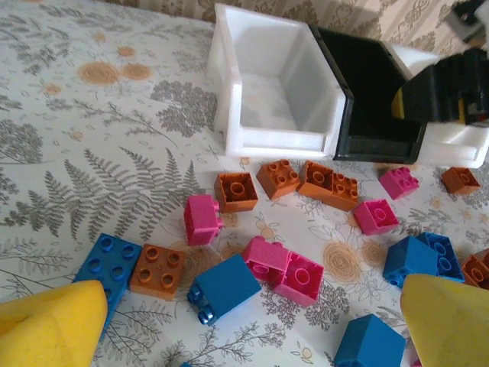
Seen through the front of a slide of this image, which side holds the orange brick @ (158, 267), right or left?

left

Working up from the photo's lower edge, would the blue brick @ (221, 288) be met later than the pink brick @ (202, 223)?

no

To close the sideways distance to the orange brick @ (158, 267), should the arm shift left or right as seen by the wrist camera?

left

